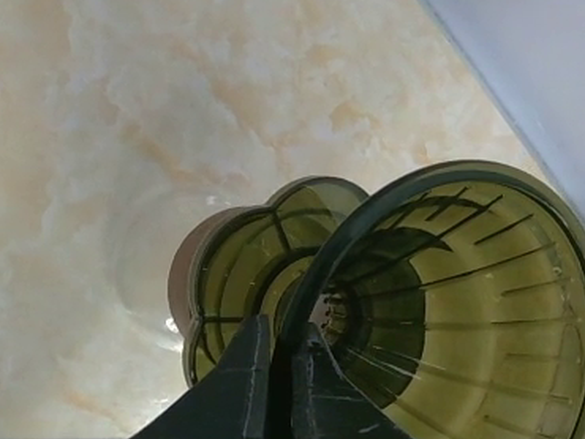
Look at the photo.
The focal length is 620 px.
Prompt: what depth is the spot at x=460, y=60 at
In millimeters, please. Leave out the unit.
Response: 413

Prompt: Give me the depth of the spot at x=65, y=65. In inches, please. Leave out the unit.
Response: 12

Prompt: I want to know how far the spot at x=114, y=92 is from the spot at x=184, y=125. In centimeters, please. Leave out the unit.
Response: 4

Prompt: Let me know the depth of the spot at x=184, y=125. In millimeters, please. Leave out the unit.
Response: 330

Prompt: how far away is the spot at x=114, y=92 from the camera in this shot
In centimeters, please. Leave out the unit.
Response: 31

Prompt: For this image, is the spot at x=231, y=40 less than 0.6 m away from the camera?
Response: Yes

